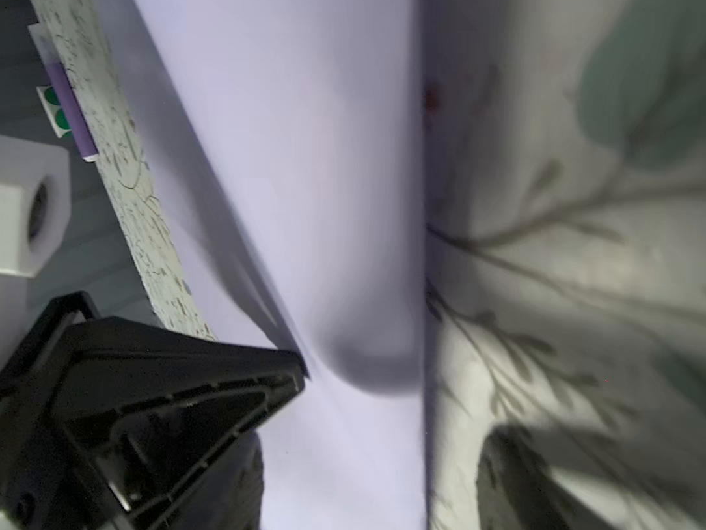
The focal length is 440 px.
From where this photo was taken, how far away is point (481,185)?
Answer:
6.8 cm
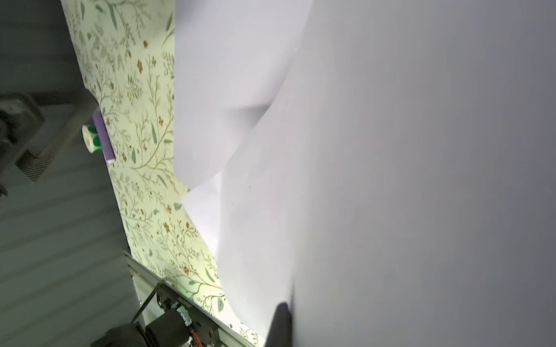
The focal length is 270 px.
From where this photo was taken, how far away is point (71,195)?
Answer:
62.7 cm
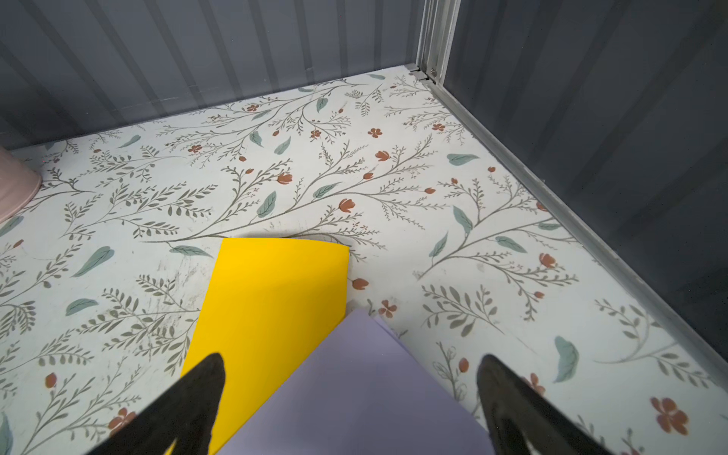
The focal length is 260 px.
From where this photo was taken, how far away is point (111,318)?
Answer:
19.0 cm
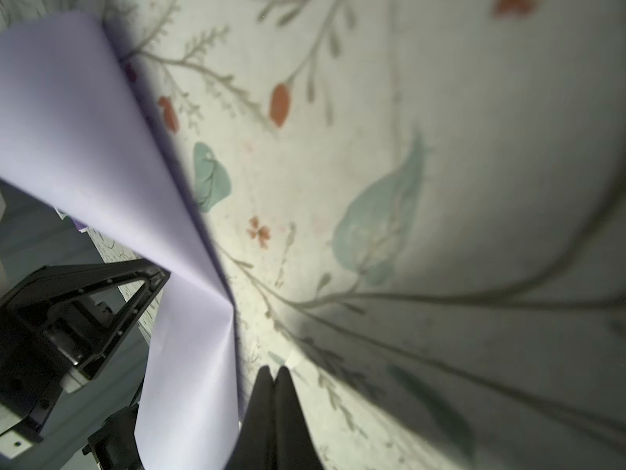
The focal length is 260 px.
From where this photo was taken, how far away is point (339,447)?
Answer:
11.7 cm
